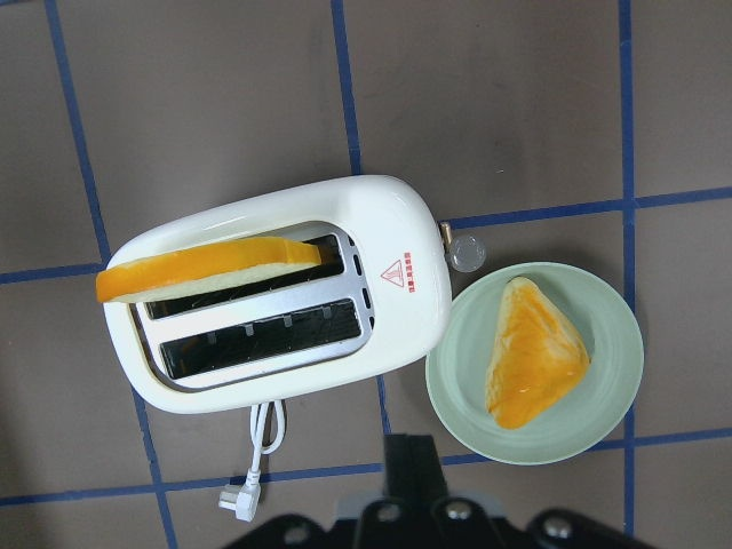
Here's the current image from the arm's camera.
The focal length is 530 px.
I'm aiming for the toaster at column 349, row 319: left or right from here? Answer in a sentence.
From the hand's current position, the toaster at column 349, row 319 is to the left.
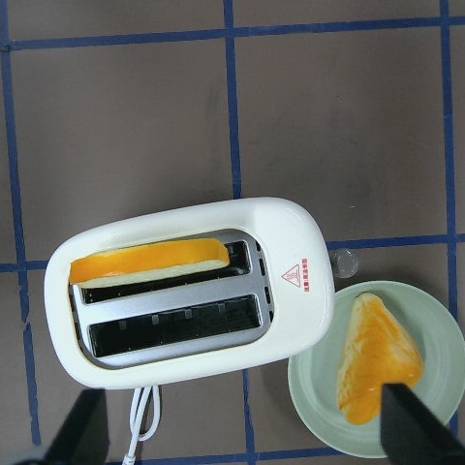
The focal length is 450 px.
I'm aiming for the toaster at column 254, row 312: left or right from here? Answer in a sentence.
From the hand's current position, the toaster at column 254, row 312 is to the right.
